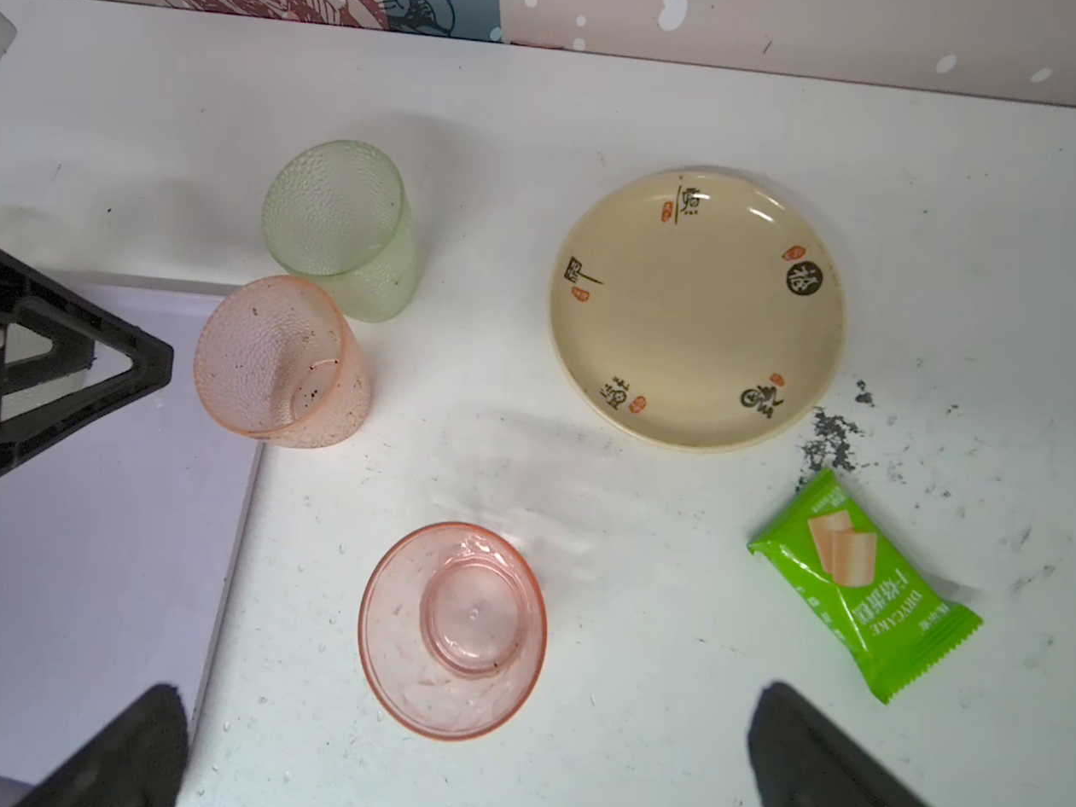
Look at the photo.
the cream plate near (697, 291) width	149 millimeters
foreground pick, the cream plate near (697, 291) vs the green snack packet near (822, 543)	the green snack packet
